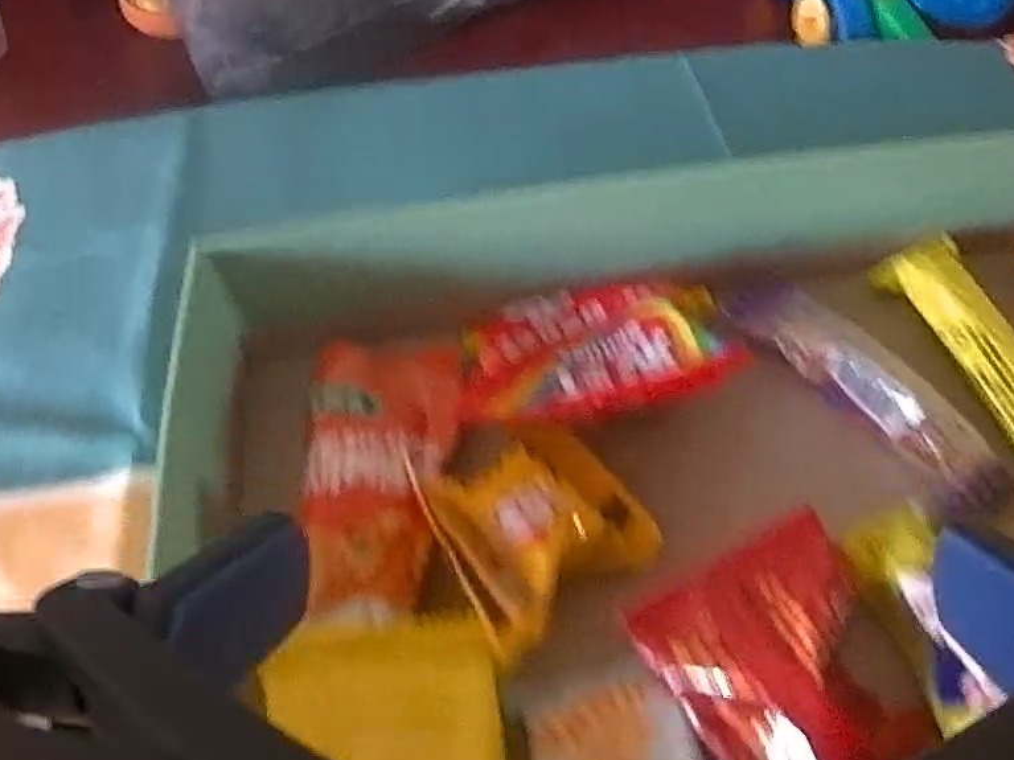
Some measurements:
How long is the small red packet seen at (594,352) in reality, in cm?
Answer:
7.7 centimeters.
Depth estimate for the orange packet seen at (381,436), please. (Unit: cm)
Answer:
28.9 centimeters.
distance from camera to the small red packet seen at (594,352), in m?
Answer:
0.292 meters.
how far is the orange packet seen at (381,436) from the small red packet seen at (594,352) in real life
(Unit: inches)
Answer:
2.7 inches.
